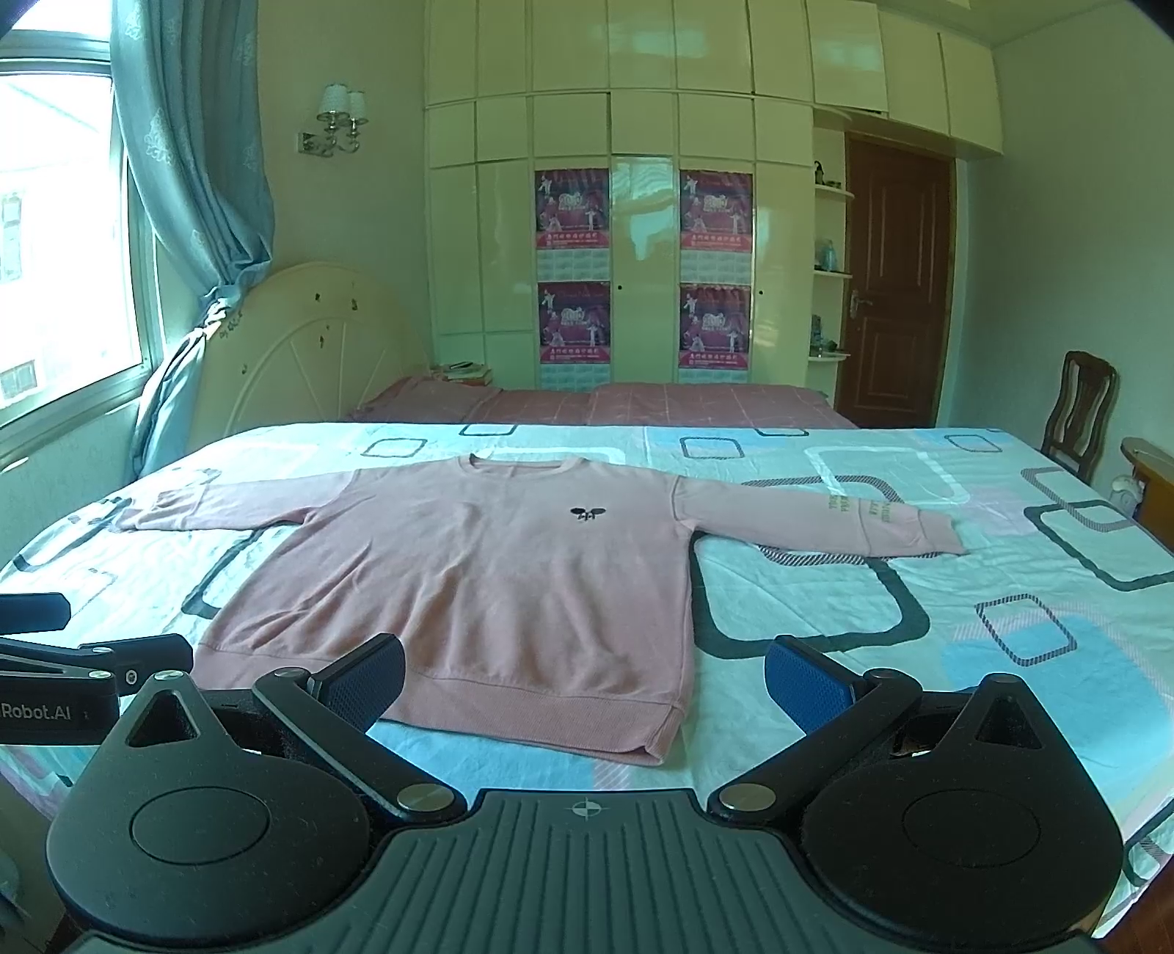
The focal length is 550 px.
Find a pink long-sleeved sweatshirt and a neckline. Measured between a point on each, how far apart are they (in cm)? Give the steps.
Pink long-sleeved sweatshirt: pixel (532, 591), depth ≈ 54.4 cm
Neckline: pixel (470, 465), depth ≈ 86.5 cm
Difference in the image plane ≈ 20.1 cm
Depth difference = 86.5 - 54.4 = 32.1 cm
Distance = √(difference in the image plane² + depth difference²) = √(20.1² + 32.1²) = 37.9 cm
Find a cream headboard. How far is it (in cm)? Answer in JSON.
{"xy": [320, 336], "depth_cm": 171.8}
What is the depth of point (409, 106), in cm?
216.0
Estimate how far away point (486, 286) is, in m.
2.782
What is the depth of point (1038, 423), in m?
2.214
